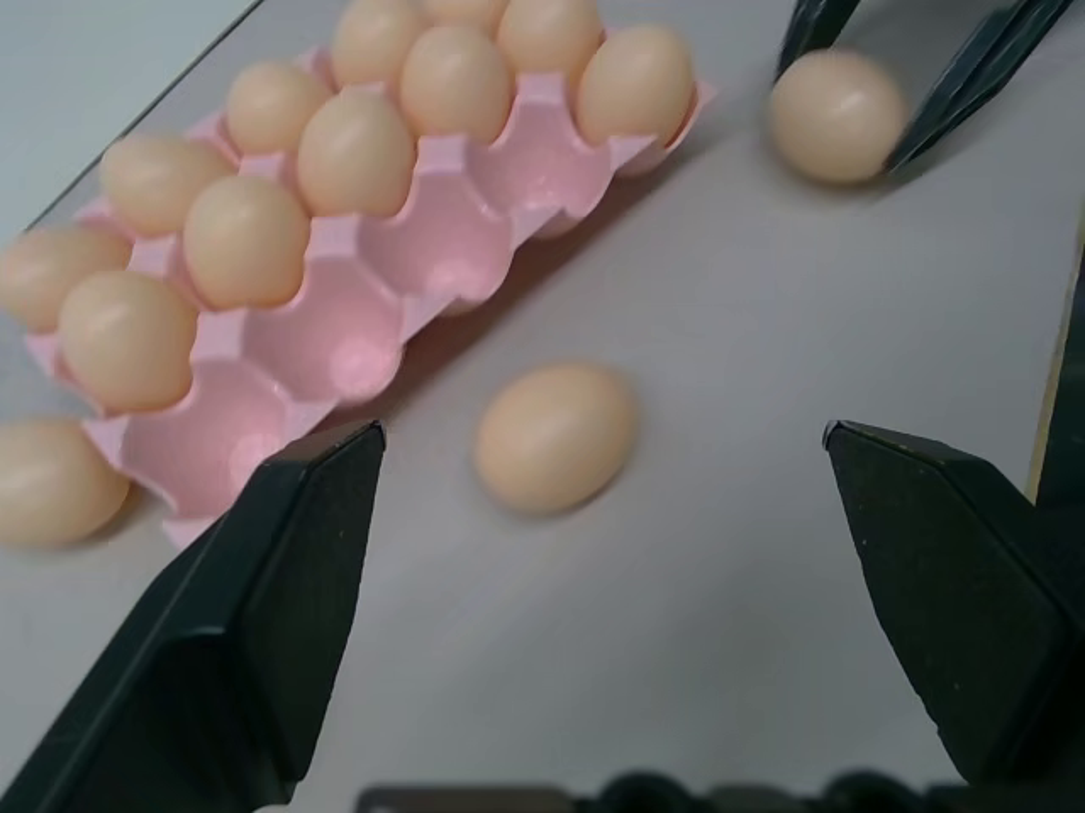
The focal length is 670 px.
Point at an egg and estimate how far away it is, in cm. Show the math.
Pixel: (51, 483)
Edges: (66, 419), (66, 546)
Apparent size = 546 - 419 = 127 px
Physical size ≈ 3.7 cm
Distance = focal length × physical size / apparent size = 670 × 3.7 / 127 = 19.5 cm
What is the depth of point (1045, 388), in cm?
19.0
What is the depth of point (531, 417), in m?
0.173
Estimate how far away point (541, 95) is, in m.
0.225
